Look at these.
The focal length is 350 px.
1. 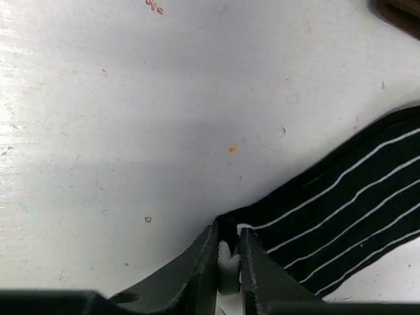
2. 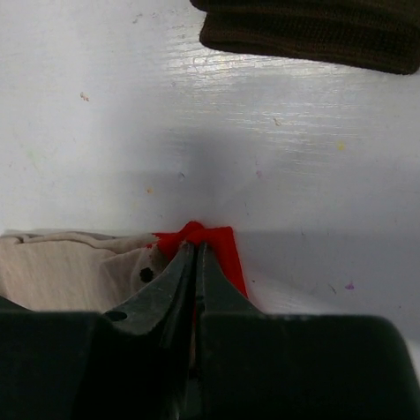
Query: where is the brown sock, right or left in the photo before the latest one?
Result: Right
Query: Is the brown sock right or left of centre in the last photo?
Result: Right
